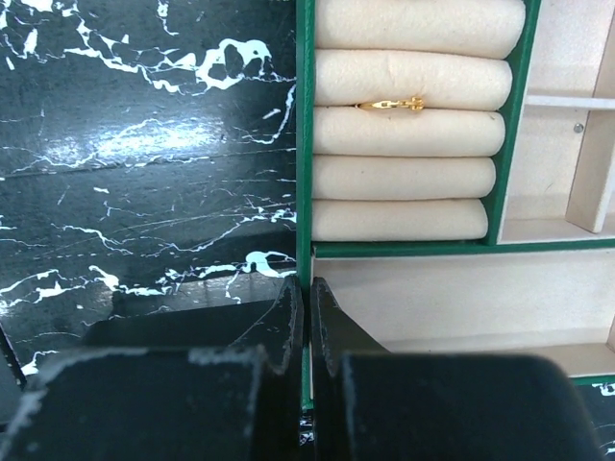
[request] Depth to point 243,299, please.
[reply] approximately 0.271 m
[request] Please compute the straight-line distance between point 455,234 and point 163,240.
[reply] approximately 0.186 m
[request] Quick one: depth of point 455,234?
[reply] approximately 0.137 m
[request] What is the depth value of point 163,240?
[reply] approximately 0.247 m
[request] Is distance camera to point 39,157 smaller than 0.39 m?
[reply] yes
